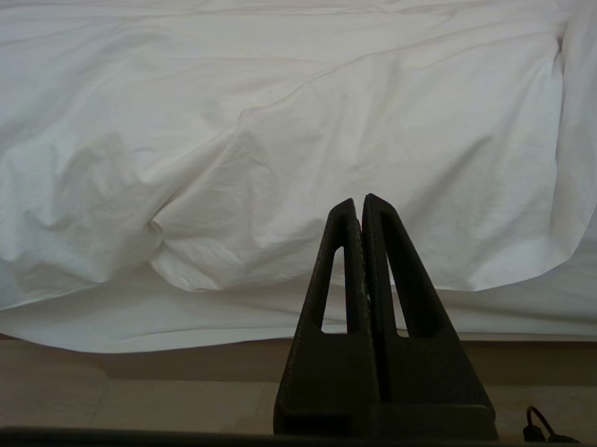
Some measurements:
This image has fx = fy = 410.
**How far into the scene is the duvet near (236,124), counting from the camera?**
The distance from the camera to the duvet near (236,124) is 14.0 inches.

**Depth of the spot at (482,51) from the viewer?**
The spot at (482,51) appears at a camera distance of 14.5 inches.

**How far is the spot at (225,405) from me, looking through this camera?**
The z-distance from the camera to the spot at (225,405) is 29.8 inches.

**whether the spot at (301,236) is farther from the viewer than the spot at (268,326)**
Nope

**In the actual world, the spot at (198,380) is how far from the spot at (292,163)?**
The spot at (198,380) and the spot at (292,163) sit about 23.7 inches from each other.

**Kindly provide the distance between the spot at (59,117) and the duvet near (236,124).**
The 3D distance between the spot at (59,117) and the duvet near (236,124) comes to 7.0 inches.

**Quick one: depth of the spot at (198,380)?**
The range from the camera to the spot at (198,380) is 31.5 inches.

